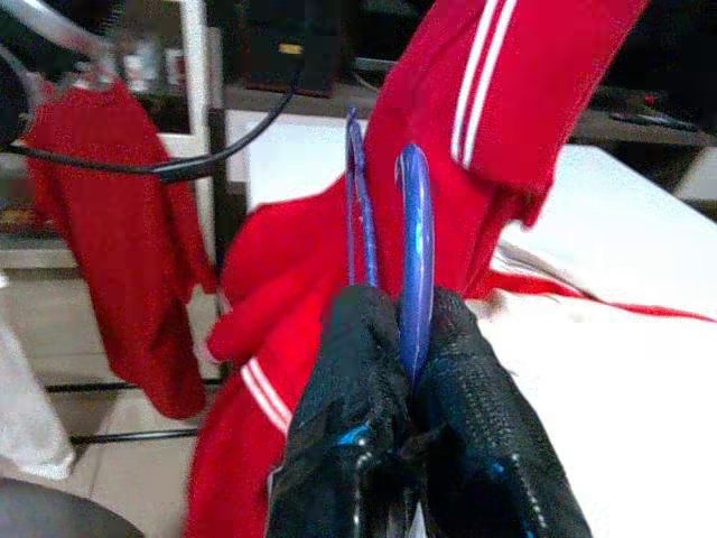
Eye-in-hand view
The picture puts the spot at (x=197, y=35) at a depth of 982 millimetres.
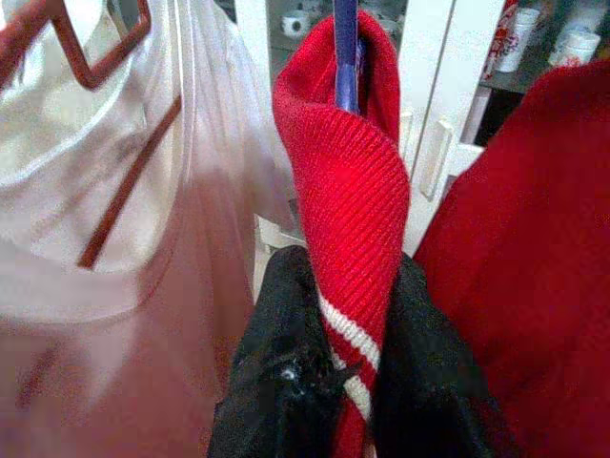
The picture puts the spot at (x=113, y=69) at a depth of 205 millimetres.
